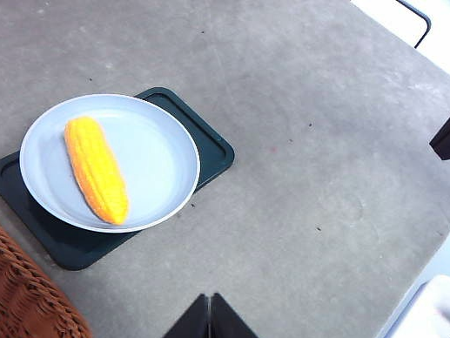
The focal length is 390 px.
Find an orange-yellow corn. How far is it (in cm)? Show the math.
Position in the image: (97, 168)
Edges: (75, 180), (117, 163)
Size in pixels = √((117 - 75)² + (180 - 163)²) = 45 px
Physical size ≈ 5.0 cm
Distance = focal length × physical size / size in pixels = 390 × 5.0 / 45 = 43.3 cm
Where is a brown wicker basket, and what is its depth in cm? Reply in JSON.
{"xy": [4, 331], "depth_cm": 35.8}
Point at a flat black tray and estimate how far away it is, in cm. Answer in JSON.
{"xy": [48, 232], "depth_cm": 42.5}
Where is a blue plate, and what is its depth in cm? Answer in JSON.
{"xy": [156, 165], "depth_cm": 50.6}
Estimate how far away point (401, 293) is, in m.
0.49
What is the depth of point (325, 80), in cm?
69.8
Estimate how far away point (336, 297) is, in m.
0.47
